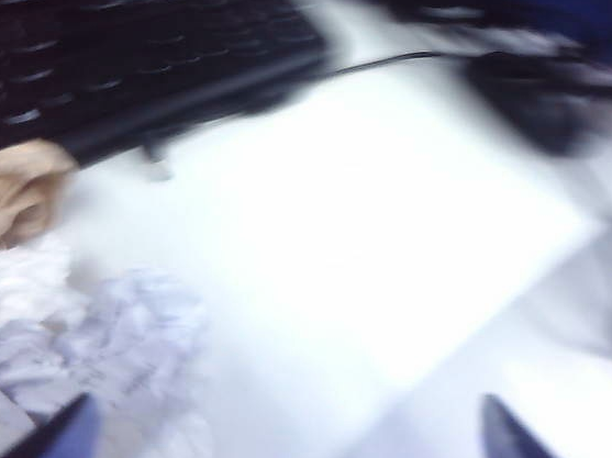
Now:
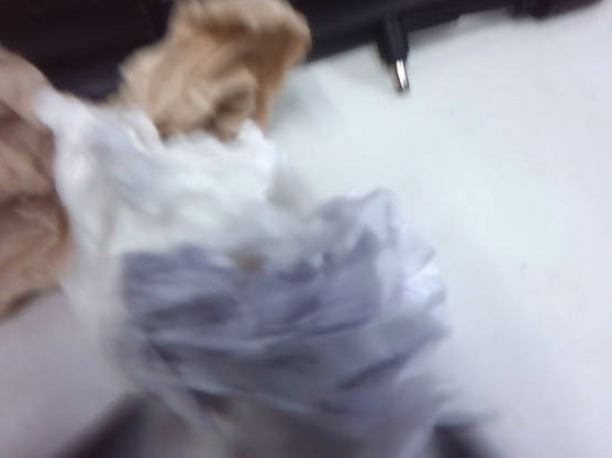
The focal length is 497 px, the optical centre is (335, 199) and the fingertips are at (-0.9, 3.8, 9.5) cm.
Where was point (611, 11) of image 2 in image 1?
[308, 103]
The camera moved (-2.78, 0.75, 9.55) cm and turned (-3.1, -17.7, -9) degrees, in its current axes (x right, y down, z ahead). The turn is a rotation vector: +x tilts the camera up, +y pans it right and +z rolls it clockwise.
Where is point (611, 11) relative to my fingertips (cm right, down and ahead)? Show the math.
Match in image 1: (308, 103)
Lens distortion: small
Corrected for the turn = (308, 103) rotated by (3.1, 17.7, 9) degrees = (483, 80)
Shift in x = 483 - 611 = -128 px
Pixels from centre = 483 - 335 = 148 px
Depth = (focal length * move right - pixels from centre * move ahead) / shift = (497 * (-2.78) - 148 * 9.55) / (-128) = (-1381.66 - 1413.4) / (-128) = -2795.06 / (-128) = 21.8 cm
Right of the camera = (x - centre x) * depth / focal length = (611 - 335) * 21.8 / 497 = 12.1 cm
Down from the camera = (y - centre y) * depth / focal length = (11 - 199) * 21.8 / 497 = -8.2 cm
Offset = (right, down, depth) - fingertips = (12.1, -8.2, 21.8) - (-0.9, 3.8, 9.5) = (13.0, -12.0, 12.3) cm
Between the fingers? no
